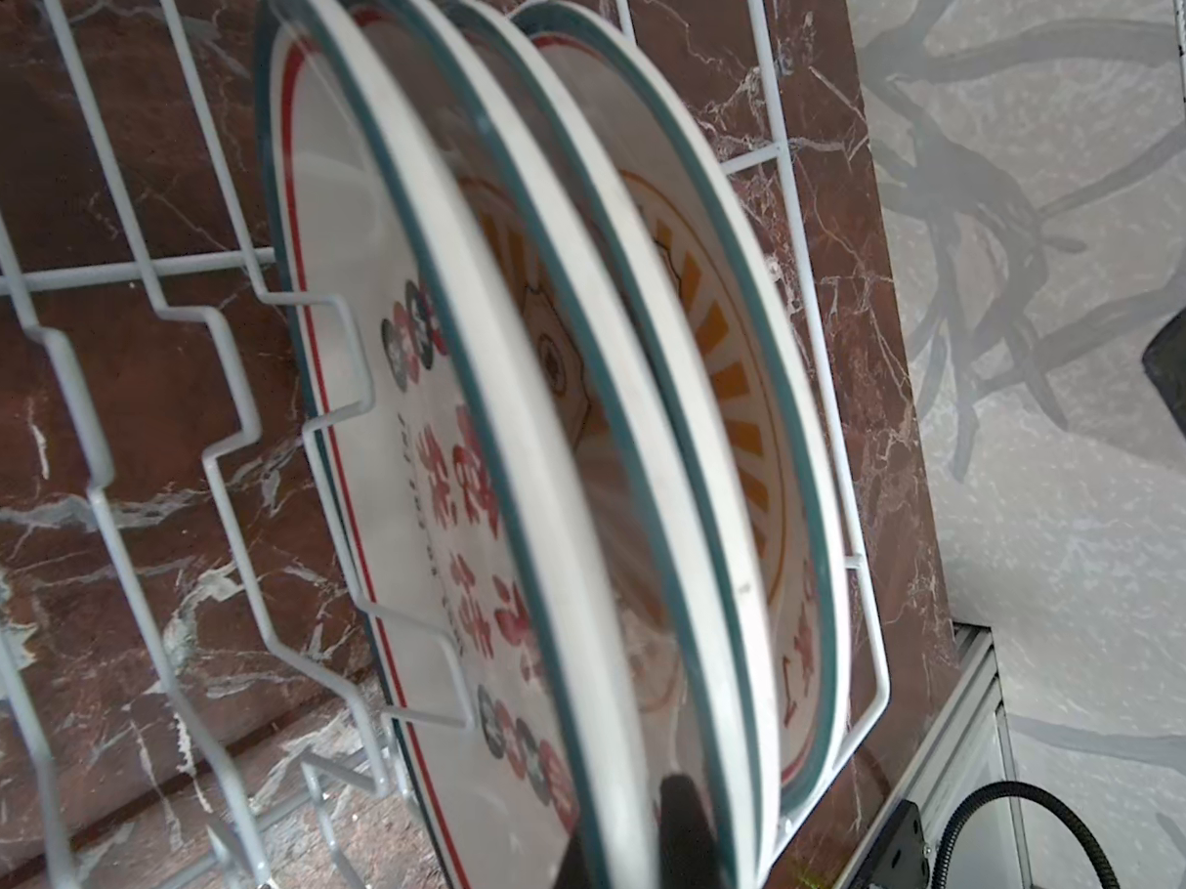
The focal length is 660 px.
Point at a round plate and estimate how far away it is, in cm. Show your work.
Position in the image: (740, 290)
Opposite edges: (600, 19), (843, 730)
Apparent span = sqrt((843 - 600)^2 + (730 - 19)^2) = 751 px
Actual span: about 11.7 cm
Distance = focal length * actual span / apparent span = 660 * 11.7 / 751 = 10.3 cm
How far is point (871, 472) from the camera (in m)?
0.50
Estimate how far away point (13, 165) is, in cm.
17.4
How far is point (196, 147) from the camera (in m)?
0.20
